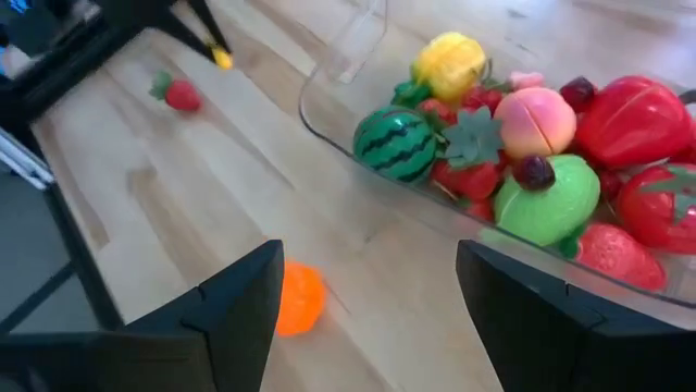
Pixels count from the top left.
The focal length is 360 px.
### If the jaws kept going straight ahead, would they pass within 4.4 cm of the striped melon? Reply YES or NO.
YES

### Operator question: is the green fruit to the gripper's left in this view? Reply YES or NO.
NO

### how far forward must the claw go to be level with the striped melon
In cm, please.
About 14.2 cm

